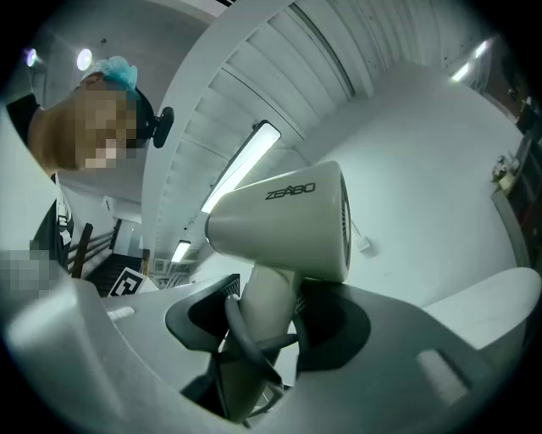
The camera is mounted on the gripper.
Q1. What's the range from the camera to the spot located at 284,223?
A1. 83 millimeters

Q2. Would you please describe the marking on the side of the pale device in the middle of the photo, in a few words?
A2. Dark lettering reading "ZEABO"

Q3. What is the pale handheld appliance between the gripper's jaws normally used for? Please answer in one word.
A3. Drying

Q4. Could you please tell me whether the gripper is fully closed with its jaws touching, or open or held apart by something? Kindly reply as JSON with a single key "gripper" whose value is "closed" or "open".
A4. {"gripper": "open"}

